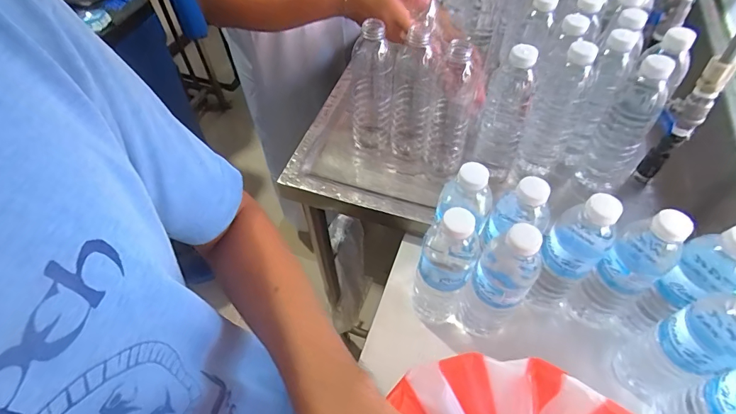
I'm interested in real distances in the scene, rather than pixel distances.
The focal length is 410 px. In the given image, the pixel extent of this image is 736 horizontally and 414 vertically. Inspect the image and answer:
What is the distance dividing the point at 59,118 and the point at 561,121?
57.1cm

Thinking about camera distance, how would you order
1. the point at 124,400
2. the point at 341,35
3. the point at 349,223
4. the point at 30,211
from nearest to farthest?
the point at 30,211 < the point at 124,400 < the point at 341,35 < the point at 349,223

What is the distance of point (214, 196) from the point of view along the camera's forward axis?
331 millimetres

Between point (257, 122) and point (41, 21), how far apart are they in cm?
93.6

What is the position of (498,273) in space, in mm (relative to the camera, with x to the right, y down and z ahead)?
(137, 70, 426)

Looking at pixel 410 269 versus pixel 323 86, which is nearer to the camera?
pixel 410 269

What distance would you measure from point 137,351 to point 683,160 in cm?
73.8

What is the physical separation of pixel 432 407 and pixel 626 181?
54.6 cm

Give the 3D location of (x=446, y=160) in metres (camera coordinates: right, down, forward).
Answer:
(0.128, -0.076, 0.663)

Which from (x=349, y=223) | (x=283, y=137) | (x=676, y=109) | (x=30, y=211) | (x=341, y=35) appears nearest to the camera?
(x=30, y=211)

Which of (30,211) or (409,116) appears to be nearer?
(30,211)

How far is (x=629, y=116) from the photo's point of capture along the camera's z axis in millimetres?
541

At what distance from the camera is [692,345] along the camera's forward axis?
393 millimetres

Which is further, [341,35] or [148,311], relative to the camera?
[341,35]

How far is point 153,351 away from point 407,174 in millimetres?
480

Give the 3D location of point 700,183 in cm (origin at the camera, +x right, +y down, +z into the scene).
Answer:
(48.7, -3.5, 59.4)

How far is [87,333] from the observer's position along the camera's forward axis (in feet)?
0.63

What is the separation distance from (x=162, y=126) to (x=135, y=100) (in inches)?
1.20

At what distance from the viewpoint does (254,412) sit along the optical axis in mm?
364

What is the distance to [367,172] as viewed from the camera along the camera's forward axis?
2.173 feet

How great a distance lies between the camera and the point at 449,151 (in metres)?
0.66

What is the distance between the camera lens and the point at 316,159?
0.68m

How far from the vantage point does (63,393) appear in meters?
0.18
